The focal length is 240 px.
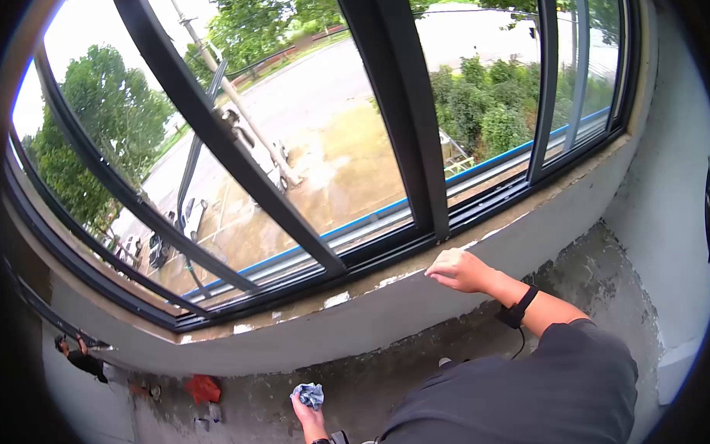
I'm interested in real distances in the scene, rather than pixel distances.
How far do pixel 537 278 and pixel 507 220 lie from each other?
3.977 feet

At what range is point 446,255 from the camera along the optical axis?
1.629 feet

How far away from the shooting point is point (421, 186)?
500 mm

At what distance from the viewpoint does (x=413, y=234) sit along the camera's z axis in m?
0.688

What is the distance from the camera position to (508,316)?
0.398 metres

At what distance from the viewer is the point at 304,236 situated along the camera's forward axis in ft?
1.736

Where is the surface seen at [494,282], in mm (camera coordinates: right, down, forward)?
(278, 125, 408)

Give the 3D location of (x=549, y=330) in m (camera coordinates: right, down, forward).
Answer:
(0.319, 0.186, 0.262)

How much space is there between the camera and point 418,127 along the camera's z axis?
0.368 m

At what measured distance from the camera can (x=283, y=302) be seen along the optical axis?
0.743m

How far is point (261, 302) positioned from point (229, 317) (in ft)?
0.602

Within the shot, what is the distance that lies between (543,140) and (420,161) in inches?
15.99

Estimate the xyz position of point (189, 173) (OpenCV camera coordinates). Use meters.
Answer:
(-0.690, -0.192, 0.795)

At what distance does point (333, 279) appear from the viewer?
726mm

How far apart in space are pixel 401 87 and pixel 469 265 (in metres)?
0.357

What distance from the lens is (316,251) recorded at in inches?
23.00

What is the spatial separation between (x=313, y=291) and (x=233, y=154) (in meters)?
0.527
